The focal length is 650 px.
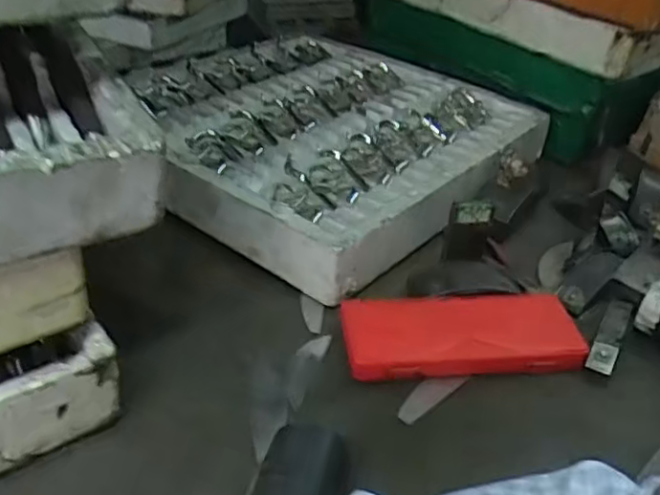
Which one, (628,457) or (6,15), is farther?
(628,457)

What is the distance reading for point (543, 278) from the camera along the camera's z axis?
865 mm

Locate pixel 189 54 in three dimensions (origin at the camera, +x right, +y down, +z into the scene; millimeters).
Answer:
(-480, -660, 2235)

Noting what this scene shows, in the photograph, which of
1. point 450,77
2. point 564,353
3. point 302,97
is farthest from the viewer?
point 450,77

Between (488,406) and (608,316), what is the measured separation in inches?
8.00

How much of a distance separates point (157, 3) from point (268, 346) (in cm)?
160.4

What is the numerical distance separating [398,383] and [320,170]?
34.3cm

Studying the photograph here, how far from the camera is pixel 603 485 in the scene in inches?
15.73

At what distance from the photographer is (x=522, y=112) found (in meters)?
1.085

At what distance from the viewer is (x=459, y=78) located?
1.180 meters

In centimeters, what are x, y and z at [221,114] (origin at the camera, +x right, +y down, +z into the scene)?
(-16.0, -19.6, 96.1)

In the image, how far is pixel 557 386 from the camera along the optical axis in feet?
2.252

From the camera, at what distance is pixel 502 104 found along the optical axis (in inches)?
43.59

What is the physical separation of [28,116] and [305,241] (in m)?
0.323

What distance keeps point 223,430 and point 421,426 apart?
192mm

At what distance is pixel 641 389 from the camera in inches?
26.84

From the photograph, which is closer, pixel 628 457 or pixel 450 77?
pixel 628 457

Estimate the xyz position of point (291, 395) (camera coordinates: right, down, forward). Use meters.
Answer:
(-0.038, 0.147, 0.648)

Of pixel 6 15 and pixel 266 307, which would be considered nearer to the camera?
pixel 6 15

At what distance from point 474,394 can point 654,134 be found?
647mm

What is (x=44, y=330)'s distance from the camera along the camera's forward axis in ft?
1.725

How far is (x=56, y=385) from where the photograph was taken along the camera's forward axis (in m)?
0.540

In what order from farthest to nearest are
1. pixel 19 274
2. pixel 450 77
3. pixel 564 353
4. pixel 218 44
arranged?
pixel 218 44
pixel 450 77
pixel 564 353
pixel 19 274
